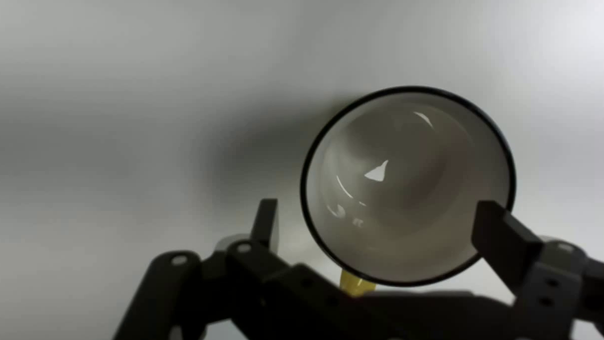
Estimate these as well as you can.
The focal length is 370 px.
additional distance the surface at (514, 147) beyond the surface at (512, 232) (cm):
10
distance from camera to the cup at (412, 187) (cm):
24
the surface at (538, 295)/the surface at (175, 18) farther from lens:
surface at (175, 18)
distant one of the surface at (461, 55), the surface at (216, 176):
surface at (216, 176)
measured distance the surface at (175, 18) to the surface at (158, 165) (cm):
10
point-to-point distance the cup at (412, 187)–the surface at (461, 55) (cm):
9
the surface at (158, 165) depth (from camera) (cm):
27
